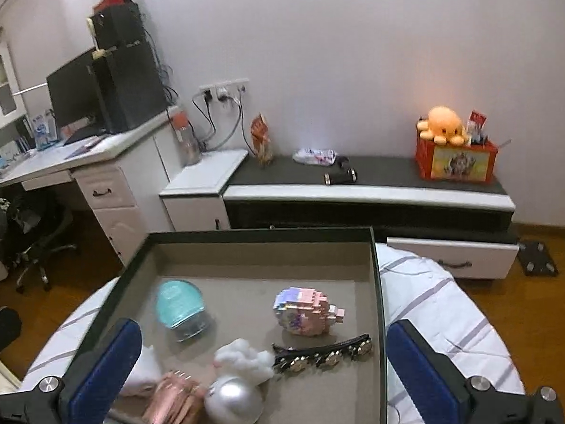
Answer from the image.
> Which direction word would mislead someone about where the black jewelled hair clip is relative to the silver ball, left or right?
left
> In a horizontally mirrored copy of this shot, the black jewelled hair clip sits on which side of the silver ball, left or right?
left
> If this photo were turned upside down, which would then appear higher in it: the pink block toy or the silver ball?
the silver ball
